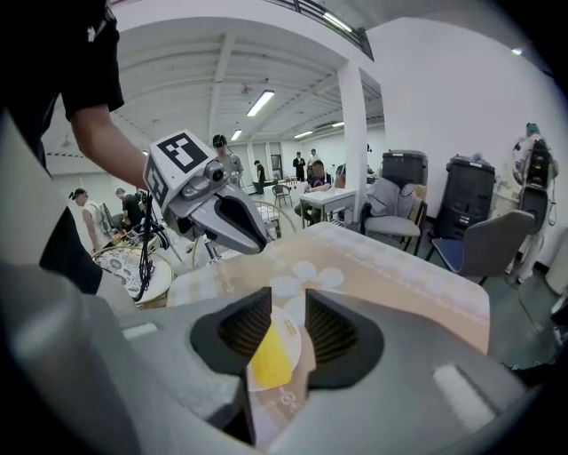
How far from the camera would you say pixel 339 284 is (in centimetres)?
27.9

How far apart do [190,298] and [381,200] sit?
1.46 metres

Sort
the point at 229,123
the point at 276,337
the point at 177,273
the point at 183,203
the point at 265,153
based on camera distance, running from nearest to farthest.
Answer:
1. the point at 183,203
2. the point at 276,337
3. the point at 177,273
4. the point at 229,123
5. the point at 265,153

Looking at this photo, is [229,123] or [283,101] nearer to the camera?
[283,101]

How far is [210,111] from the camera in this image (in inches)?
87.74

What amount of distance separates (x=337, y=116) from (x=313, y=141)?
153.5 centimetres

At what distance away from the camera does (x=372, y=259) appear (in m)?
0.33

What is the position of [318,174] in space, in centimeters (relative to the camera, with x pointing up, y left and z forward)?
(79.3, -48.4, 208.5)

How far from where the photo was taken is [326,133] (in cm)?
471.4

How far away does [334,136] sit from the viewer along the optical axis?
478.6cm

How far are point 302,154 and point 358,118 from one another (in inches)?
174.54

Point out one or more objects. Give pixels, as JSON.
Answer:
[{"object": "cob", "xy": [268, 358]}]

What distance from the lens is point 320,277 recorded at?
307 mm

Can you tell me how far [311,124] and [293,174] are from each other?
2.12m

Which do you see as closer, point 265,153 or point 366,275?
point 366,275

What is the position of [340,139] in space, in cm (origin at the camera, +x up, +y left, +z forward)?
(336.7, -209.8, 470.4)

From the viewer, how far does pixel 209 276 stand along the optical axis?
1.086 ft

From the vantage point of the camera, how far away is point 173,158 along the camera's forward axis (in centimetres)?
11.6
